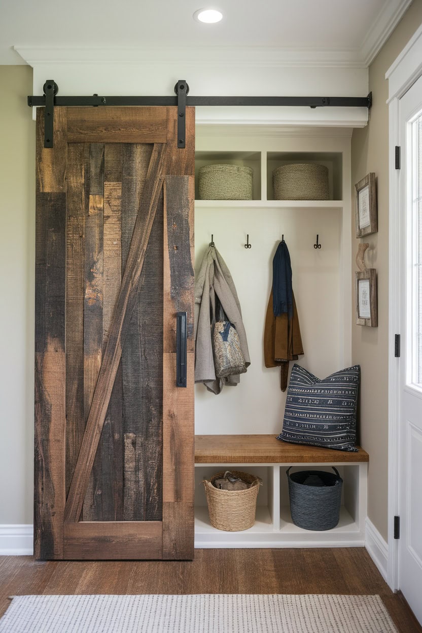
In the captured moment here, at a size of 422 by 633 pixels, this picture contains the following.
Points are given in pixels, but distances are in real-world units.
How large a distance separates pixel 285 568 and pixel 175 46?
2682 millimetres

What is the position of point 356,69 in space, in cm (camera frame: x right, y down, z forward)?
(76, -129, 260)

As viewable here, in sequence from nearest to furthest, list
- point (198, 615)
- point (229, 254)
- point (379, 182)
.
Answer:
1. point (198, 615)
2. point (379, 182)
3. point (229, 254)

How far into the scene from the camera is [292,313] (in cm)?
307

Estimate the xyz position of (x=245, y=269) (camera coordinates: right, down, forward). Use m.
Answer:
(0.22, -0.30, 3.14)

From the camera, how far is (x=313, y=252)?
314 cm

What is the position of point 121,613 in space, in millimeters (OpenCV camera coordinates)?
(-379, 1256, 2100)

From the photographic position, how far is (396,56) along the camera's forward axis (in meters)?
2.22

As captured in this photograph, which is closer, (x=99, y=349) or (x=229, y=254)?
(x=99, y=349)

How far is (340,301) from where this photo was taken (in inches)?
122

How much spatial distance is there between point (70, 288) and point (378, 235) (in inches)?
62.1

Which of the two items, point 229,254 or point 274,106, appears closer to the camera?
point 274,106

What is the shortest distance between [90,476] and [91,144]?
1.69 meters

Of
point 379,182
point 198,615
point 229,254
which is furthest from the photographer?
point 229,254

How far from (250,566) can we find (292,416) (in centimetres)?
82

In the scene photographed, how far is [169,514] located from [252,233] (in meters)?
1.72

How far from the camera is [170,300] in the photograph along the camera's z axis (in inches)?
99.0

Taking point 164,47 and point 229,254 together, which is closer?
point 164,47

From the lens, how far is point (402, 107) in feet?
7.07

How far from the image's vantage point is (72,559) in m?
2.52

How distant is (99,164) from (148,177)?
26 centimetres

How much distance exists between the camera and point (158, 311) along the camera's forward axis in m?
2.53

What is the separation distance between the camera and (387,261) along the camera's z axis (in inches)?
92.4
